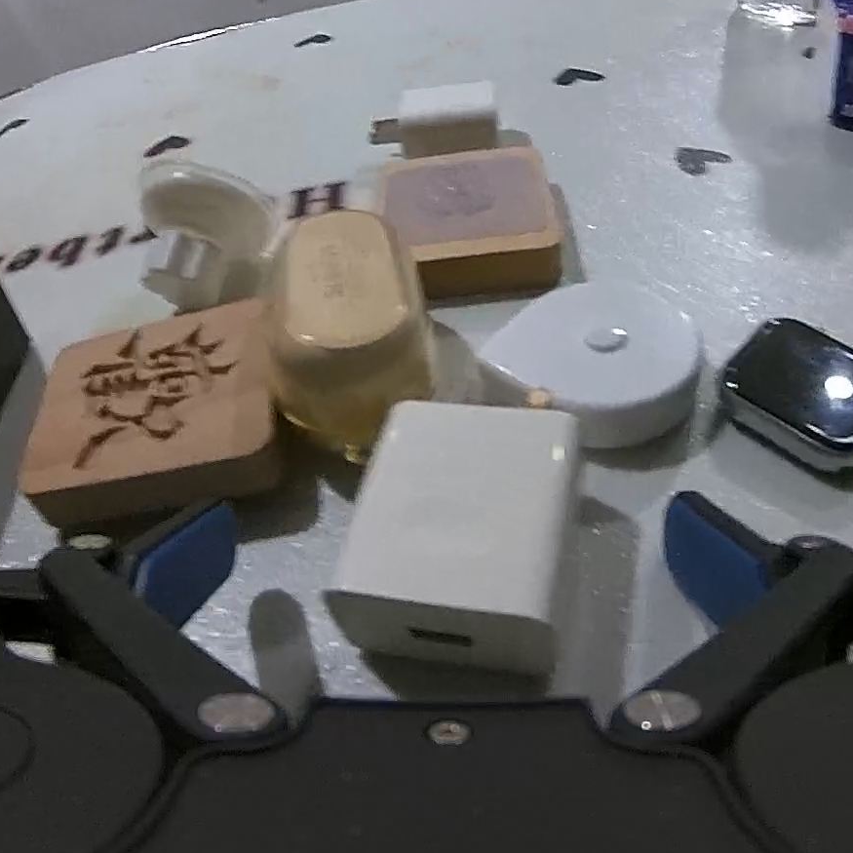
- Tallying items from right to left across the image, does the white charger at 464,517 get tallied before the carved wooden block at 155,415? Return JSON.
- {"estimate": "yes"}
- To set a cup at the far right of the pair in the image, next to which object should it go, the white charger or the carved wooden block at 155,415? Return JSON.
- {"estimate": "the white charger"}
